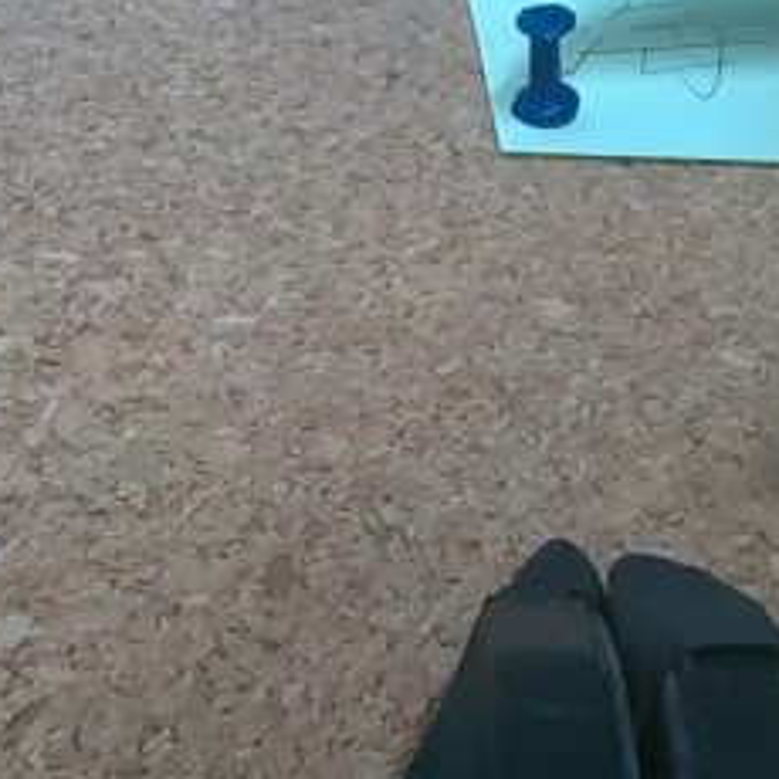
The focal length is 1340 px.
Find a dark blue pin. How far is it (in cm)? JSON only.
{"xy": [543, 106], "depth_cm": 15.7}
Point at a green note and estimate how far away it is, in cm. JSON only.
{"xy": [692, 59], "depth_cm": 17.3}
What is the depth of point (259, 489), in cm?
11.6
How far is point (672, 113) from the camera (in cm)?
16.4
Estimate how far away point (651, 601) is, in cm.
9.2
